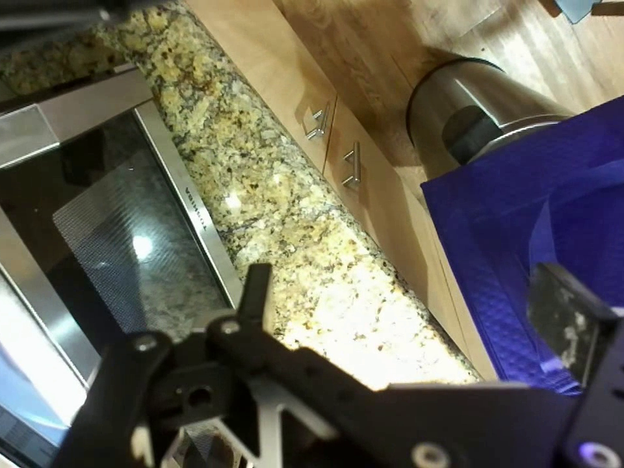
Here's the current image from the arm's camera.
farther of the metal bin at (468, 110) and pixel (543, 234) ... The metal bin at (468, 110).
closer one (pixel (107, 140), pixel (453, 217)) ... Pixel (107, 140).
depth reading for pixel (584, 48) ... 1239 mm.
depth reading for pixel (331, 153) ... 798 mm.
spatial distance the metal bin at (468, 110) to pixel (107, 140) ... 569 mm.
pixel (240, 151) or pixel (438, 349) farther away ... Pixel (438, 349).
